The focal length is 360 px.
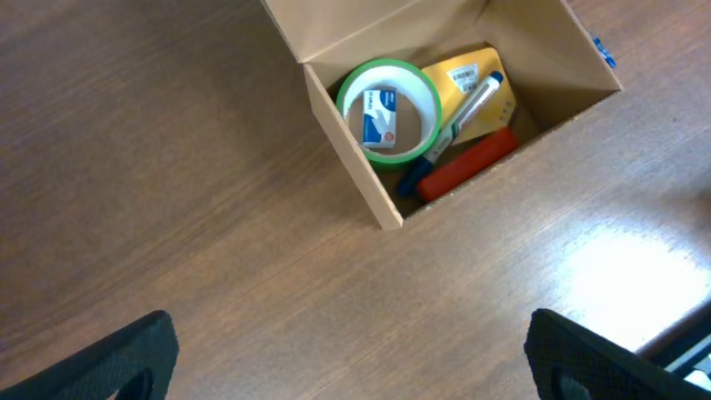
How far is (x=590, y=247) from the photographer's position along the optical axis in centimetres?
34.6

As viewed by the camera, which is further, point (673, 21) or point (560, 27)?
point (673, 21)

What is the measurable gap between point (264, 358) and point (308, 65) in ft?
0.83

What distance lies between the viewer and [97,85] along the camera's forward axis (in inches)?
13.67

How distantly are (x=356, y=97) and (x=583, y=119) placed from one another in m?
0.23

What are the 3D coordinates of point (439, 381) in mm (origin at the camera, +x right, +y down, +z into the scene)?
(76, 166, 329)

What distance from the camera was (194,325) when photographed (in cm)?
32.7

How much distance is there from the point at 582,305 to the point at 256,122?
358mm

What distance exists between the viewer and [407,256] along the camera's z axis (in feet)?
1.11

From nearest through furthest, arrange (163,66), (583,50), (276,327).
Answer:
(583,50), (276,327), (163,66)

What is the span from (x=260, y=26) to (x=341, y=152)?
0.16m

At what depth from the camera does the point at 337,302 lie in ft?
1.09

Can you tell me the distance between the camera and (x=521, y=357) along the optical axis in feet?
1.09

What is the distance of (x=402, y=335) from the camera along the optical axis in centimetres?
33.2

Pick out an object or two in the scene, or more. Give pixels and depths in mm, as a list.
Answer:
- green tape roll [389, 67]: 306 mm
- yellow box [467, 76]: 339 mm
- small blue-and-white printed card [380, 120]: 332 mm
- grey marker [472, 102]: 328 mm

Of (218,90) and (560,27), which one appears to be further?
(218,90)

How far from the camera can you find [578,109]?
29.8 cm

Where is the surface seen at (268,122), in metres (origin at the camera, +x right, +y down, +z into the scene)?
(-0.085, -0.075, 0.348)
